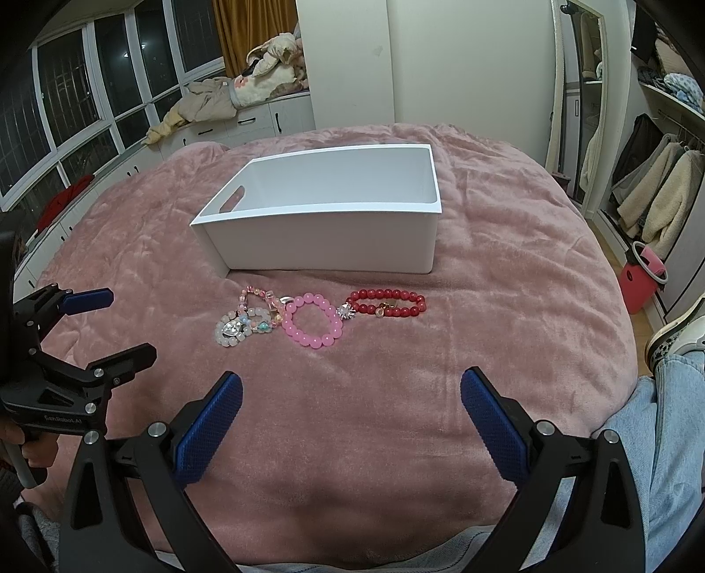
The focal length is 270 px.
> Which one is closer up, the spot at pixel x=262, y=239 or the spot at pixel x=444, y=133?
The spot at pixel x=262, y=239
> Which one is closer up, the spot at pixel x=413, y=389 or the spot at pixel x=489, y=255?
The spot at pixel x=413, y=389
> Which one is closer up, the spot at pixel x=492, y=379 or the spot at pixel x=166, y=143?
The spot at pixel x=492, y=379
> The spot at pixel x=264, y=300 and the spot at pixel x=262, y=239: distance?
About 7.3 cm
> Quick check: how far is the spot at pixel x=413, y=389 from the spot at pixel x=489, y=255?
About 19.0 cm
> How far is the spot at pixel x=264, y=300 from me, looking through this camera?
About 31.8 cm
